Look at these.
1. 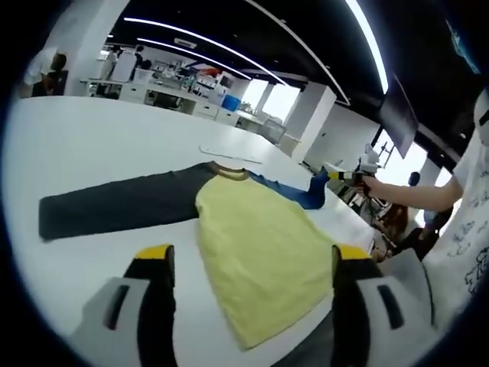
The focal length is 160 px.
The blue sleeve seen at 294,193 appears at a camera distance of 580mm.
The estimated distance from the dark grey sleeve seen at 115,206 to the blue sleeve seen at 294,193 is 547mm.
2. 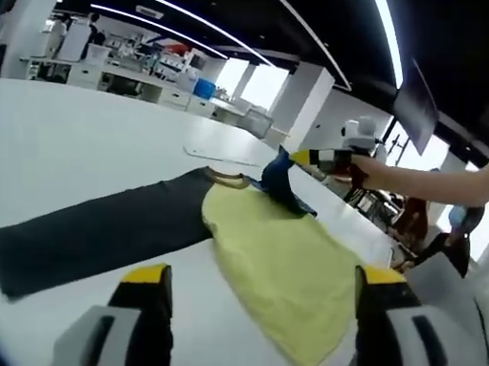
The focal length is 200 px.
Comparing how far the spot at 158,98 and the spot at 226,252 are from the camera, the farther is the spot at 158,98.
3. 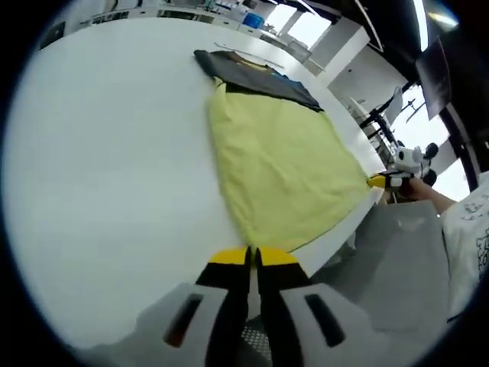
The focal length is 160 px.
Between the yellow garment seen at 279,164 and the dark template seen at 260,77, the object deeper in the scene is the dark template.
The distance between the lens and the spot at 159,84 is 167mm.
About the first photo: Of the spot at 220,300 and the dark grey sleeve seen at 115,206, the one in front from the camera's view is the spot at 220,300.
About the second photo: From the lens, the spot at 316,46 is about 3296mm away.
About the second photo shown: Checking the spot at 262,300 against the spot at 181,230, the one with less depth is the spot at 262,300.
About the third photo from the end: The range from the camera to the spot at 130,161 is 306mm.
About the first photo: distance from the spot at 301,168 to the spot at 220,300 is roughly 975mm
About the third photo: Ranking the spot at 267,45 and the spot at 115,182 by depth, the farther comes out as the spot at 267,45.
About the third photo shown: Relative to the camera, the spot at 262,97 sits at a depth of 261mm.
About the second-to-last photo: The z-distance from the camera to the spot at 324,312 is 233mm.
